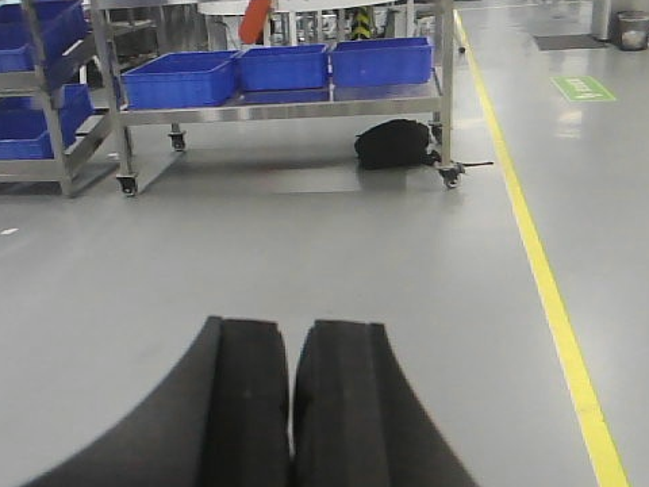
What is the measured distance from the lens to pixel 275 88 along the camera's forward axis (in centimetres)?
292.6

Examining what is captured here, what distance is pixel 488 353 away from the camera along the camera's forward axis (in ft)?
5.58

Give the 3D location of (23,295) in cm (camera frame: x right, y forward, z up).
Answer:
(-94.0, 203.7, -16.3)

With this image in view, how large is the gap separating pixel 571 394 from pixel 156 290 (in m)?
1.18

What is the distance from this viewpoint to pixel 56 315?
75.53 inches

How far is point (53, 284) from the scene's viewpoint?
82.56 inches

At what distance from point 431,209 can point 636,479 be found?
133.5 centimetres

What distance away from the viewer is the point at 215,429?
86 millimetres

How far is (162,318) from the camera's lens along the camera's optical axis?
1885mm

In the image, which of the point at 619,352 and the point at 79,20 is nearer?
the point at 619,352

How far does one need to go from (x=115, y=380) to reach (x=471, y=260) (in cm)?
113.9

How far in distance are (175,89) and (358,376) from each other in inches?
107.25

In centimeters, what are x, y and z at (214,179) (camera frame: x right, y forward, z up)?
(-49.2, 293.3, 28.6)

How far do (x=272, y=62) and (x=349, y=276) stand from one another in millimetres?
1245

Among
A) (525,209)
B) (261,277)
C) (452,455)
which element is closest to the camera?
(452,455)

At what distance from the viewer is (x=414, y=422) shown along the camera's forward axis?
0.09 meters

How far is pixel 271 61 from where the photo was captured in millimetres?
2888

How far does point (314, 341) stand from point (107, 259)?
227.0 centimetres

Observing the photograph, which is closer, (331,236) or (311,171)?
(331,236)

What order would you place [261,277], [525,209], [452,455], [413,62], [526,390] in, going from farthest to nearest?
[413,62]
[525,209]
[261,277]
[526,390]
[452,455]

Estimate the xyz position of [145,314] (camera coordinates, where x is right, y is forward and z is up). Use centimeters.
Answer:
(-52.0, 191.2, -20.6)

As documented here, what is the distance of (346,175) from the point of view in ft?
9.56

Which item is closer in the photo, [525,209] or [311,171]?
[525,209]
